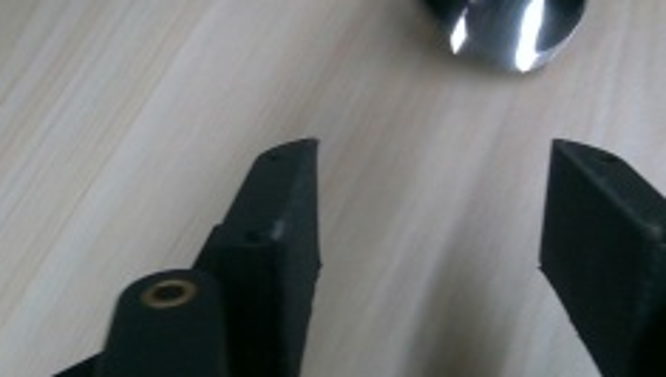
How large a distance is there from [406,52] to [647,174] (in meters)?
0.066

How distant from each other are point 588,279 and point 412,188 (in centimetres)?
6.2

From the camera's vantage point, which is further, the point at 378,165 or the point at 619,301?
the point at 378,165

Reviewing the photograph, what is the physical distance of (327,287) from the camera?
0.137m

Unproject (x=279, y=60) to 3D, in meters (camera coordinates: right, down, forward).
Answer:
(-0.014, -0.033, 0.157)

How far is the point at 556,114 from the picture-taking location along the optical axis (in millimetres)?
147

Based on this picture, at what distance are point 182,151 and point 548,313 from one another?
9.2cm

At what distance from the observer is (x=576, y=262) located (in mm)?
88

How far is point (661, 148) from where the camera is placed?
0.467 ft

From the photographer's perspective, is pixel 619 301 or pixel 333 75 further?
pixel 333 75

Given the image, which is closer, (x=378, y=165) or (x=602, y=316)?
(x=602, y=316)

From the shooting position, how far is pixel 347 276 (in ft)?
0.452

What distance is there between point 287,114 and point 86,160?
0.160ft

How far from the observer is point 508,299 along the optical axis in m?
0.134

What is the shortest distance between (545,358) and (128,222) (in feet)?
0.318

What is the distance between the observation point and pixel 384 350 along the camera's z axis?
0.132 meters

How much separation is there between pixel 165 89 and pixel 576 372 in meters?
0.116

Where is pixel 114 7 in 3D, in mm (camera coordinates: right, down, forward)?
(-58, -48, 165)

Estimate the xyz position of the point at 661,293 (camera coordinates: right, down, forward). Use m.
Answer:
(0.038, 0.012, 0.070)

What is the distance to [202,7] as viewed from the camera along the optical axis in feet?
0.537

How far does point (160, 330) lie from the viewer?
2.50 inches
